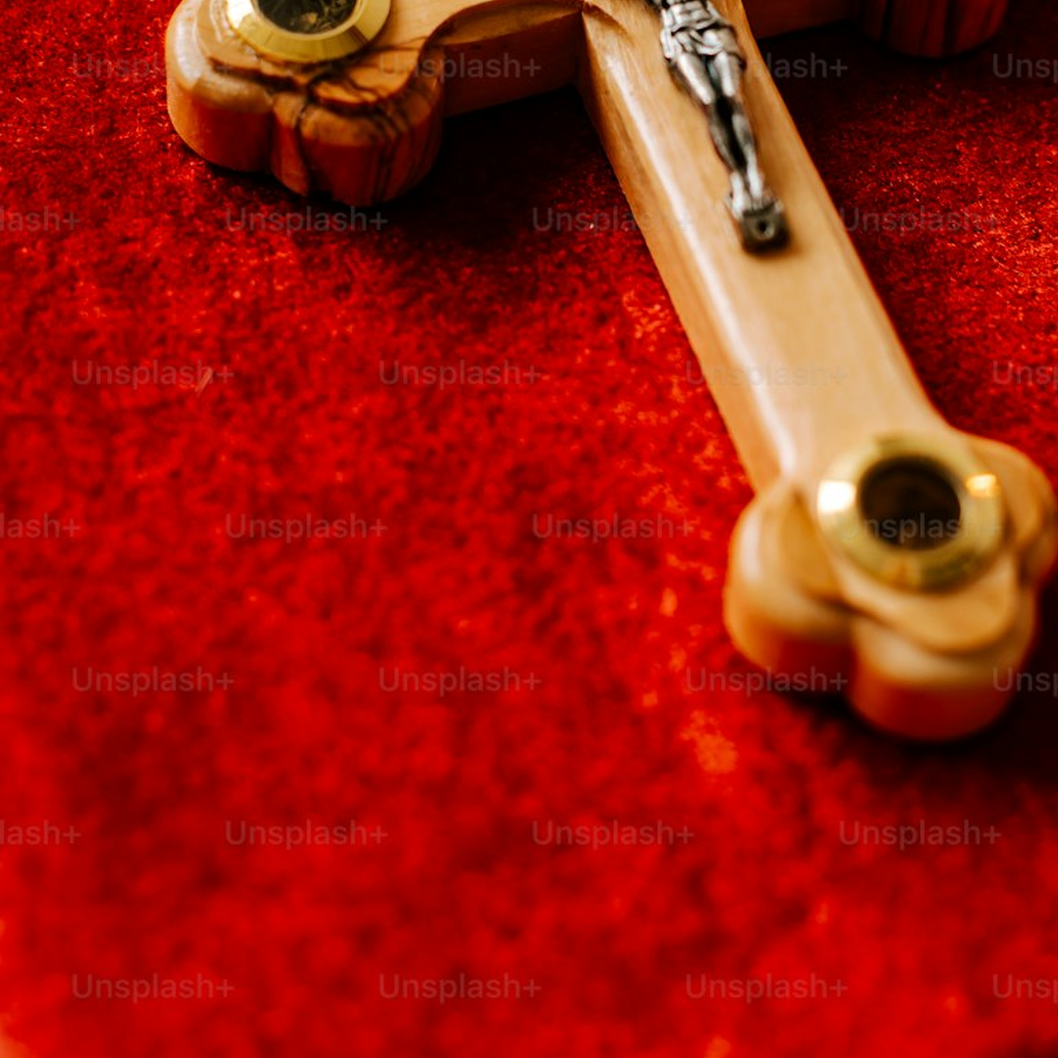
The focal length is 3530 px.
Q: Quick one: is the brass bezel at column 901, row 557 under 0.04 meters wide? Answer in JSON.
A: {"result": true}
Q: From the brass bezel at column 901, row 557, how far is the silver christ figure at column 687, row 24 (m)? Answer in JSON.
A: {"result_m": 0.066}
